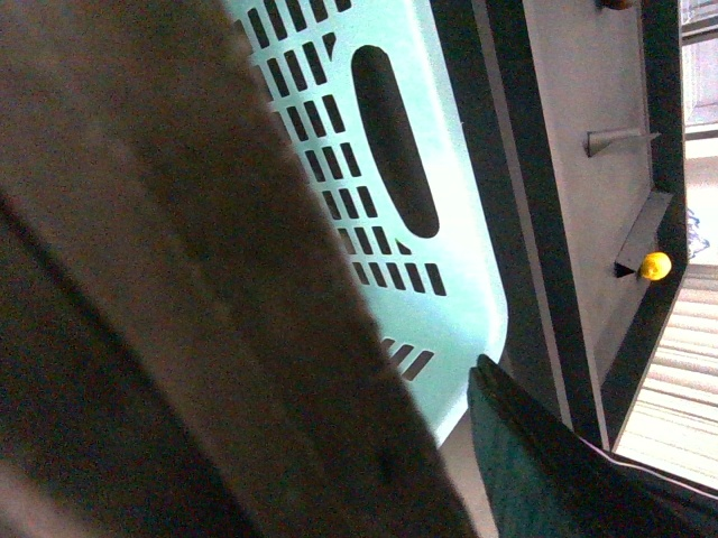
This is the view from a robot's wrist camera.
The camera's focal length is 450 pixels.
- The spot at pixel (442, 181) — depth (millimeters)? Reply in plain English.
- The range from the camera to the spot at pixel (442, 181) is 250 millimeters.
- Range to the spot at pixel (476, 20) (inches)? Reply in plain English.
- Measured from the camera, the spot at pixel (476, 20) is 17 inches away.
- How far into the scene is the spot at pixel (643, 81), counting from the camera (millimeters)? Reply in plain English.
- The spot at pixel (643, 81) lies at roughly 1066 millimeters from the camera.
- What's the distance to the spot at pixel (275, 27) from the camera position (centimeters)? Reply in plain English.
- In this image, the depth of the spot at pixel (275, 27) is roughly 24 centimeters.
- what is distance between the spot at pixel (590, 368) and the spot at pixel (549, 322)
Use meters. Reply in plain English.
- The 3D distance between the spot at pixel (590, 368) and the spot at pixel (549, 322) comes to 0.19 meters.
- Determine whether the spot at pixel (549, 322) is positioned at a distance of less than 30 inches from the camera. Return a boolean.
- true
